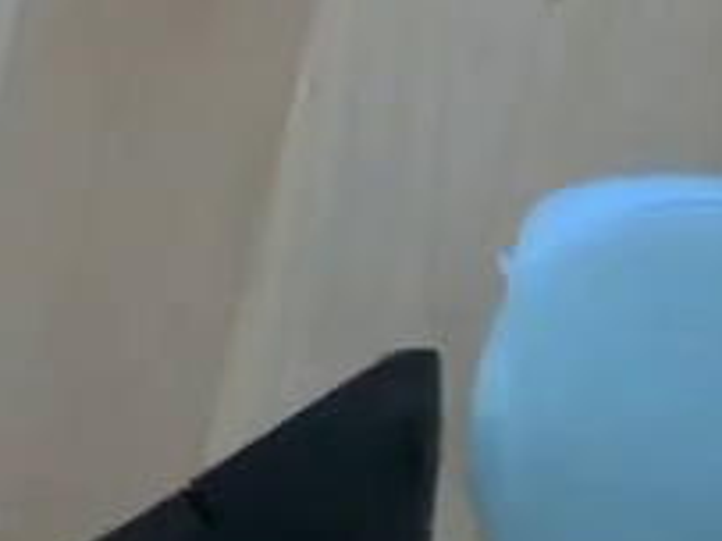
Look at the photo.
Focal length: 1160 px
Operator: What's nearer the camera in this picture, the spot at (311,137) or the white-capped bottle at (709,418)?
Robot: the white-capped bottle at (709,418)
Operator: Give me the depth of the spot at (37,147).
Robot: 19.5 centimeters
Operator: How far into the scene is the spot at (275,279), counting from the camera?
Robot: 18.5 centimeters
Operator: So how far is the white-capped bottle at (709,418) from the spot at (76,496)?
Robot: 12.3 centimeters
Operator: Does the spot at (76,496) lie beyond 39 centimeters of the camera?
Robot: no
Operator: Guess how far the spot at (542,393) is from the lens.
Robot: 9.4 centimeters
